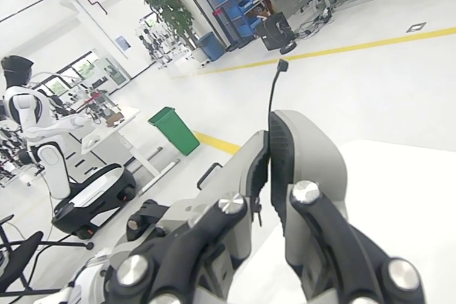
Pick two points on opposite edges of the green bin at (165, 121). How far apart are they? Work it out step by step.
Actual size ≈ 48.8 cm
Edge pixels: (158, 112), (192, 150)
Size in pixels = √((192 - 158)² + (150 - 112)²) = 51 px
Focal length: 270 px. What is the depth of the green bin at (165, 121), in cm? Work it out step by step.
Distance = focal length × actual size / size in pixels = 270 × 48.8 / 51 = 258.4 cm
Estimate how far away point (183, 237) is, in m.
0.078
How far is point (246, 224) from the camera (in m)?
0.088
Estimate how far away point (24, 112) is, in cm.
208.3
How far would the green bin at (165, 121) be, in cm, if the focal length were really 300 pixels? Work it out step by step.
Distance = focal length × actual size / size in pixels = 300 × 48.8 / 51 = 287.1 cm
